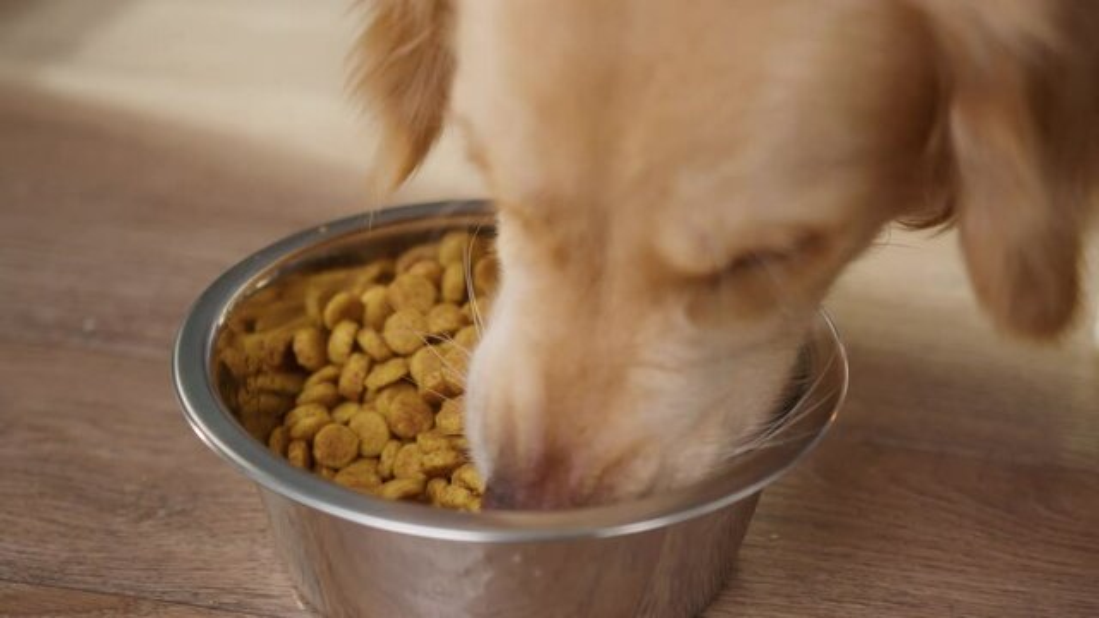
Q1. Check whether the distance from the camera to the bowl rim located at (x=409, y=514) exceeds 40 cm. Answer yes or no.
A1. yes

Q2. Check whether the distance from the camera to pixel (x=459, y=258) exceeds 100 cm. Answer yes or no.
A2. no

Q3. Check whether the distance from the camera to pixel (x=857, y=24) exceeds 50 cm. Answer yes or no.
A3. yes

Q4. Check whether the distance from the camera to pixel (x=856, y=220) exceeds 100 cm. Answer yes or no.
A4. no

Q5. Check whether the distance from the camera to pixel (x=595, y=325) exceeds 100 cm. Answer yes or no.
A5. no

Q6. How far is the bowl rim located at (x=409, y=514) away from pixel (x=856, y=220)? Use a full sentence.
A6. In the real scene, the bowl rim located at (x=409, y=514) and pixel (x=856, y=220) are separated by 0.171 m, point to point.

